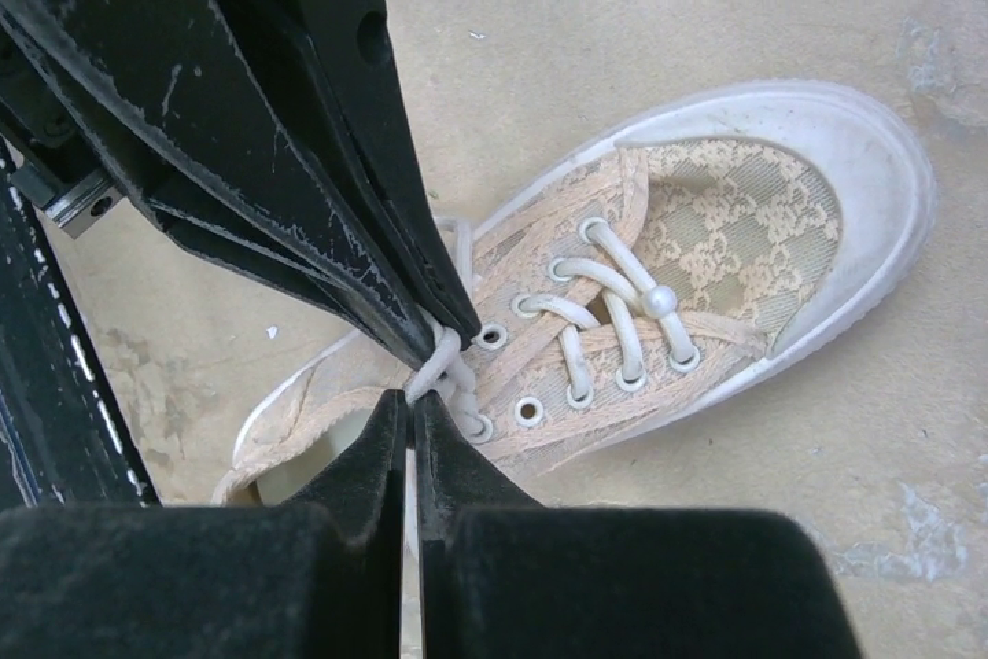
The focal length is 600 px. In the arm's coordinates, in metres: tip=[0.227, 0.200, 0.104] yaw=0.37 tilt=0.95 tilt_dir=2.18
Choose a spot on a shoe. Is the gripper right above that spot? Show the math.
Shoe: at (715, 236)
Where the gripper would land: (487, 379)
Offset right in the image ≈ 0.078 m
Offset up in the image ≈ 0.047 m
Image right, in the arm's axes = (cos(yaw), sin(yaw)) = (cos(0.37), sin(0.37)) = (0.932, 0.362)
Image up, in the arm's axes = (-sin(yaw), cos(yaw)) = (-0.362, 0.932)
Move = offset right × image right + offset up × image up = 0.078 × (0.932, 0.362) + 0.047 × (-0.362, 0.932) = (0.056, 0.072) m
Goal = tip + move = (0.227, 0.200) + (0.056, 0.072) = (0.283, 0.272) m
Length of the move = √(0.056² + 0.072²) = 0.091 m
Lined up (within 0.02 m)? 0.091 ≥ 0.02, so no
